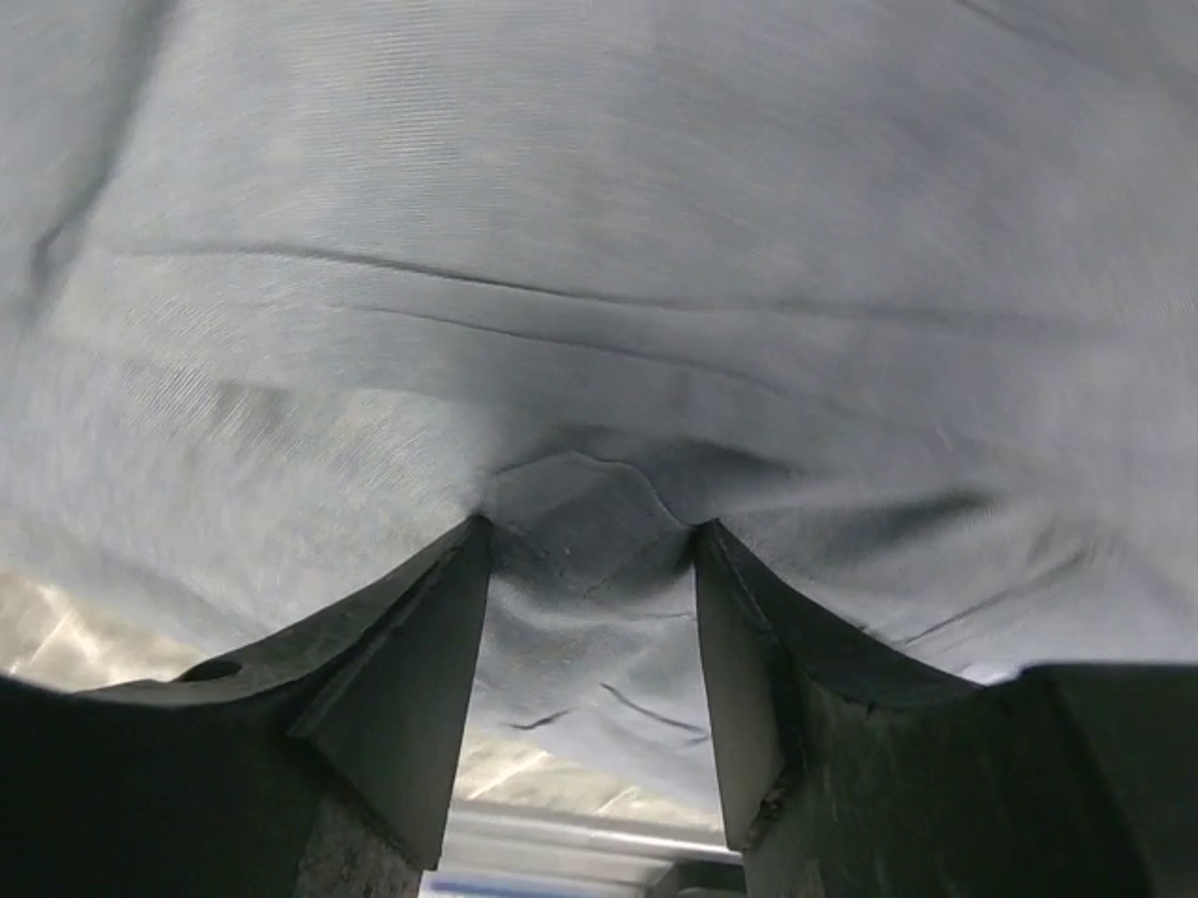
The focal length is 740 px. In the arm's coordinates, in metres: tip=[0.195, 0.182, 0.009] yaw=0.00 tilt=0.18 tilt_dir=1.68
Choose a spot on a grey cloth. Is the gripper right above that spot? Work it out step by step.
Grey cloth: pixel (826, 275)
Going straight down, the gripper lands at: (588, 536)
Gap right in the picture ~ 0.038 m
Gap up in the picture ~ 0.058 m
Picture right, in the arm's axes = (cos(yaw), sin(yaw)) = (cos(0.00), sin(0.00)) = (1.000, 0.000)
Picture up, in the arm's axes = (-sin(yaw), cos(yaw)) = (0.000, 1.000)
Move = gap right * picture right + gap up * picture up = 0.038 * (1.000, 0.000) + 0.058 * (0.000, 1.000) = (0.038, 0.058) m
New position = tip + move = (0.195, 0.182) + (0.038, 0.058) = (0.233, 0.240) m
Length of the move = sqrt(0.038**2 + 0.058**2) = 0.069 m
Lined up (within 0.02 m)? 0.069 >= 0.02, so no
